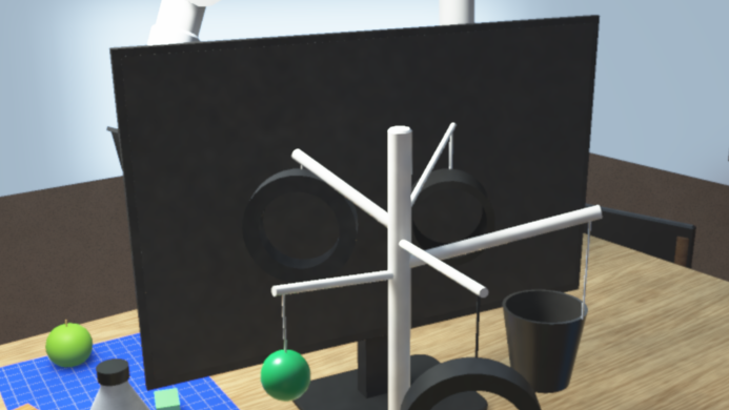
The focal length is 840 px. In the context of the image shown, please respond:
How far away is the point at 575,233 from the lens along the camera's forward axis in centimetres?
115.2

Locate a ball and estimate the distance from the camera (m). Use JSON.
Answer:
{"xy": [285, 375], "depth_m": 0.686}

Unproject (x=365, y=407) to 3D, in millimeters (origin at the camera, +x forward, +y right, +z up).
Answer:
(1059, 1, -256)

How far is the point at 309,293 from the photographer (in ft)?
3.238

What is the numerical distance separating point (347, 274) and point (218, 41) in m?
0.316

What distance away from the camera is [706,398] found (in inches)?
42.90

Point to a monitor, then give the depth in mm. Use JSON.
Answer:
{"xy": [342, 118], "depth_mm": 946}

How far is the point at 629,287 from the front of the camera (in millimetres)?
1439

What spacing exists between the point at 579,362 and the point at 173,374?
0.576 meters

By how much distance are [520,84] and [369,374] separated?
1.346ft

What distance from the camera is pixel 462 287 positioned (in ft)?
3.570

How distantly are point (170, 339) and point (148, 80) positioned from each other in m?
0.285

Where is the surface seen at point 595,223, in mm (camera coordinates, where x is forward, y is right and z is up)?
(2156, 590, -47)

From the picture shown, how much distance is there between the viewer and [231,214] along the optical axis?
3.005 feet

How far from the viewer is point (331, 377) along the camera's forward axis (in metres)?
1.131

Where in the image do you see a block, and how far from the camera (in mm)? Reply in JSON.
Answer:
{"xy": [167, 407], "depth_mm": 1030}

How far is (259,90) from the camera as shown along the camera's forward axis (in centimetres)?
89.3
